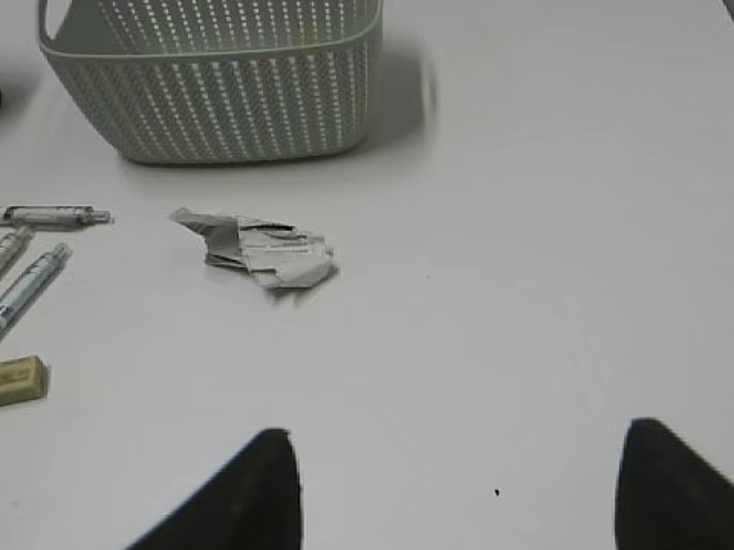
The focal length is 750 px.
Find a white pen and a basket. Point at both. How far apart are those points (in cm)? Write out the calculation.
White pen: at (5, 252), depth ≈ 45.0 cm
Basket: at (185, 74), depth ≈ 43.9 cm
Offset across the image ≈ 15.2 cm
Depth offset = 45.0 - 43.9 = 1.1 cm
Total distance = √(offset across the image² + depth offset²) = √(15.2² + 1.1²) = 15.2 cm
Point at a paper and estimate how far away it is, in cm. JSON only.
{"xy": [285, 257], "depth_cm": 44.5}
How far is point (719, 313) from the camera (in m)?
0.423
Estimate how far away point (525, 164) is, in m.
0.504
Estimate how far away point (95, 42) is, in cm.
51.2
